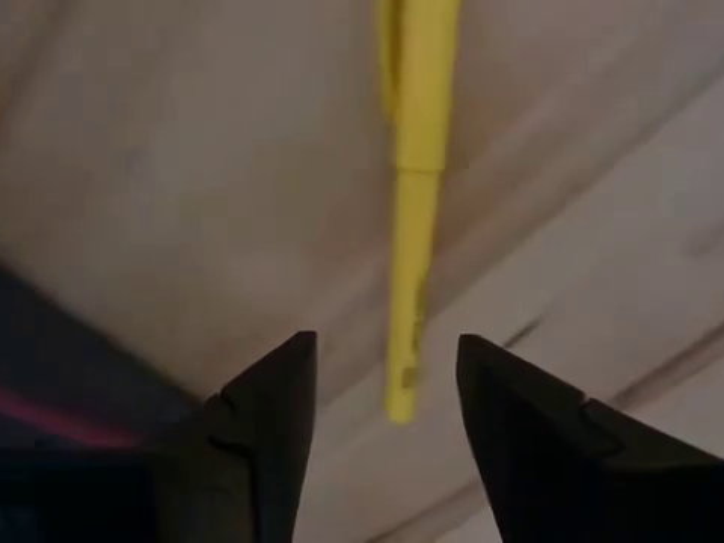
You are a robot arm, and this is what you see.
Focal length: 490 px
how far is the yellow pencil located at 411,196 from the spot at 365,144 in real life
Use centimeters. 1.7 cm.
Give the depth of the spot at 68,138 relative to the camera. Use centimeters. 11.7 cm.
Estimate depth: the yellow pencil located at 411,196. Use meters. 0.115 m.
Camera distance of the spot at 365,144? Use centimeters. 11.8 cm.
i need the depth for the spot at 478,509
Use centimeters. 17.0 cm.
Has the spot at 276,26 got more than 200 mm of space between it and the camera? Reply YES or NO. NO.
